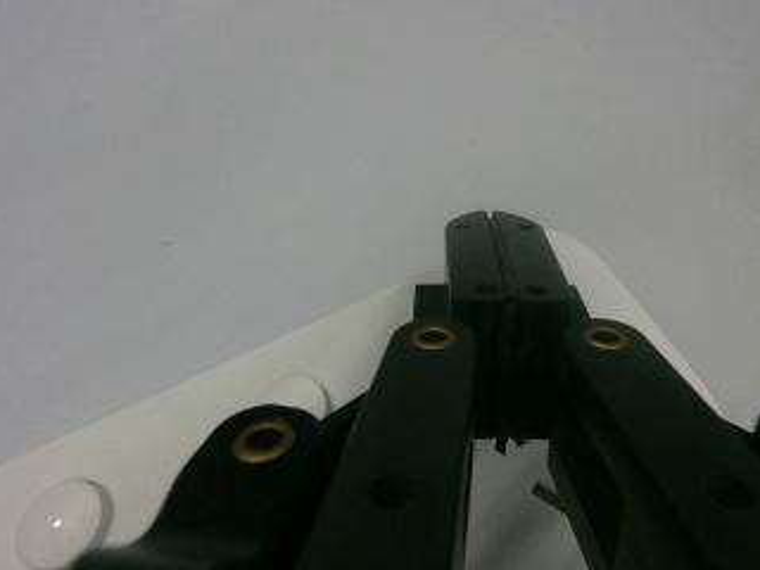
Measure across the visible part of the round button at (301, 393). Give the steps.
True size ~ 1.3 cm
Opposite edges: (267, 385), (327, 400)
Size in the image = sqrt((327 - 267)**2 + (400 - 385)**2) = 62 px
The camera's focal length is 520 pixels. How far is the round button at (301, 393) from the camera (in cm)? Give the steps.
Depth = focal length * true size / size in the image = 520 * 1.3 / 62 = 10.9 cm
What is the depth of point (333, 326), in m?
0.110
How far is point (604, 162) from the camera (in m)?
0.172
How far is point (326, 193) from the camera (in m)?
0.167
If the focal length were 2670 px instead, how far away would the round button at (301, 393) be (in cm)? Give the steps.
Depth = focal length * true size / size in the image = 2670 * 1.3 / 62 = 56.0 cm
